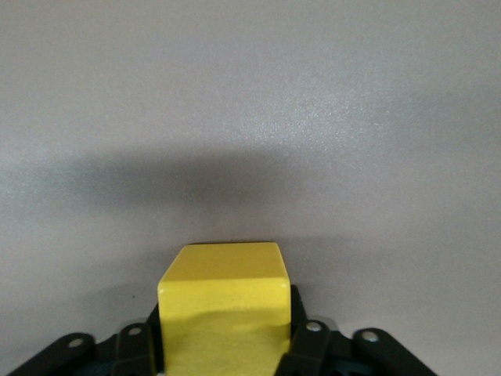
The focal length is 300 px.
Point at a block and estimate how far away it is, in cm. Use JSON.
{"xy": [225, 293], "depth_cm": 11.5}
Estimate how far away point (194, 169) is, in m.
0.16
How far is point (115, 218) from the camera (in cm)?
16.0
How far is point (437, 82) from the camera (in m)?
0.15
